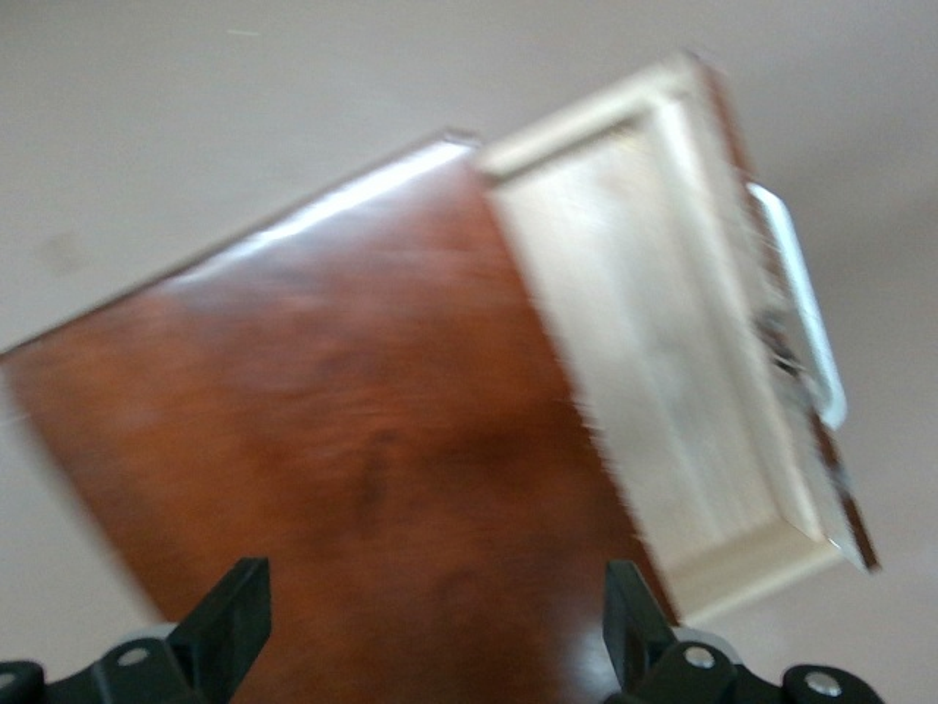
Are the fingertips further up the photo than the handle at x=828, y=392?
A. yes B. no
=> B. no
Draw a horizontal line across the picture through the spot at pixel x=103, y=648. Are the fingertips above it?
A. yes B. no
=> A. yes
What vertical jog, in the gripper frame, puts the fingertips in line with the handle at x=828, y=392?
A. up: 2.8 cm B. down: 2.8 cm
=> A. up: 2.8 cm
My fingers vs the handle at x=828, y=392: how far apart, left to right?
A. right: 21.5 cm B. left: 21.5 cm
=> A. right: 21.5 cm
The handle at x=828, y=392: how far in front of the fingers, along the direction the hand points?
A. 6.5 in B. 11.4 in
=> A. 6.5 in
